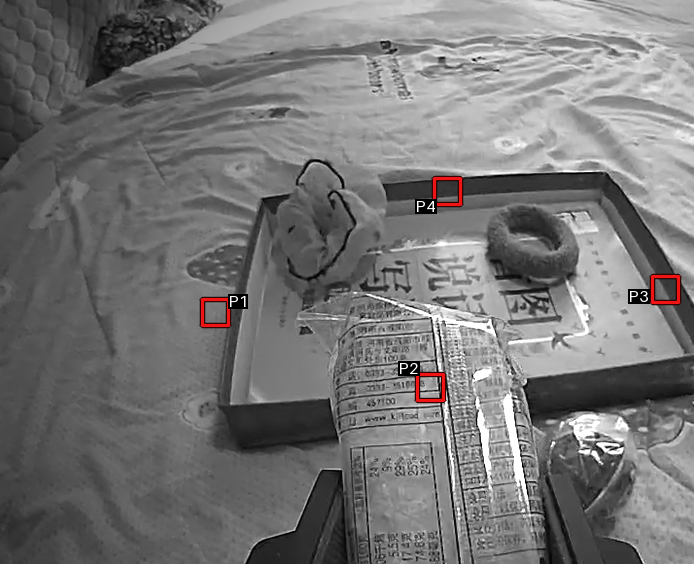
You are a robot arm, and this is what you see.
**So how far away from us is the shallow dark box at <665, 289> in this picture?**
384 millimeters

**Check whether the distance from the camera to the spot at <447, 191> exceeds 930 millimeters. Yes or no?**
No

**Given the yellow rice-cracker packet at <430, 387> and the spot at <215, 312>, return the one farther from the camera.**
The spot at <215, 312>

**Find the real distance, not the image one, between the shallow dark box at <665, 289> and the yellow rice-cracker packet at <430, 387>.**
338 millimeters

